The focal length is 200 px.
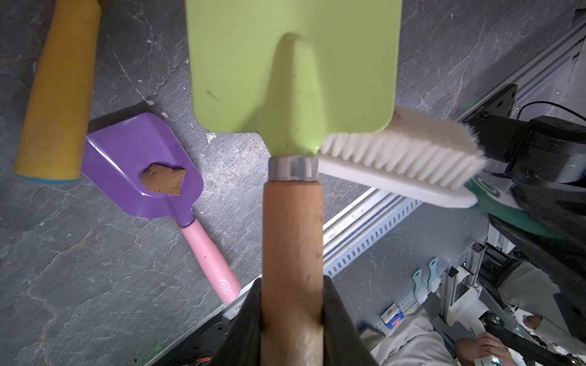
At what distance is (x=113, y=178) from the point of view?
16.4cm

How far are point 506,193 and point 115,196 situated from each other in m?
0.26

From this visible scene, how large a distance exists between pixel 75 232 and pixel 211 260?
11.6cm

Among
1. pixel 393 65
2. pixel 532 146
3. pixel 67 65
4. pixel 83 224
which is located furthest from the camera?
pixel 532 146

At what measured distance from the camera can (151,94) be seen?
0.16 m

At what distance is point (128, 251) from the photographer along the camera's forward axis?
0.667 ft

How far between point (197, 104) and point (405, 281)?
2.087 feet

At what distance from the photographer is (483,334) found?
2.352ft

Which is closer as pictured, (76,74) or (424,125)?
(424,125)

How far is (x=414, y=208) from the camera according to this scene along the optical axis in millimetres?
397

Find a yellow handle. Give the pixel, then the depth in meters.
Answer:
(60, 89), 0.111 meters

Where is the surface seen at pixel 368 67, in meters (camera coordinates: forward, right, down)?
(0.063, 0.023, -0.031)

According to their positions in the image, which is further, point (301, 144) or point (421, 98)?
point (421, 98)

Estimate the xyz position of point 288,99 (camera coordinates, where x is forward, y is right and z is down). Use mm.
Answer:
(62, -1, -22)

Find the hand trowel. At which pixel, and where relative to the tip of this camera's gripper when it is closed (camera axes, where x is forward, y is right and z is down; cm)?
(293, 69), offset (-3.4, 0.0, -8.0)

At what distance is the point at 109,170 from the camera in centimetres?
16.0

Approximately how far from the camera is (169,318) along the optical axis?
261mm

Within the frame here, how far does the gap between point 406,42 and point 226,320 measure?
1.370 feet

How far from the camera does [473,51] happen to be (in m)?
0.29
